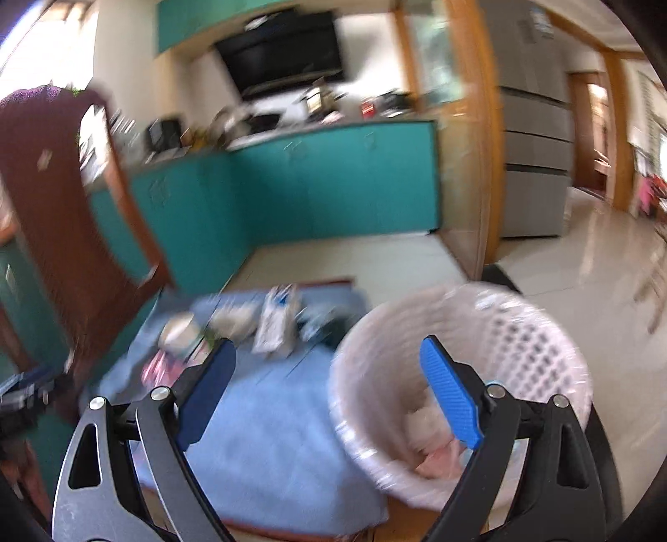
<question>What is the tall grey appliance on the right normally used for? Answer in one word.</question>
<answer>Refrigeration</answer>
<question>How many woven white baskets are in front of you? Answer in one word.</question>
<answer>One</answer>
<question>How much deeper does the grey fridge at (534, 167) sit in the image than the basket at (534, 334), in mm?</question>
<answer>873 mm.</answer>
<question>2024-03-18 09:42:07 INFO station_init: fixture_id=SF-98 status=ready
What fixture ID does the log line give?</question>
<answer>The fixture ID is SF-98.</answer>
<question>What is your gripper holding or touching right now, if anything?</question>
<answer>My gripper isn't holding anything.</answer>
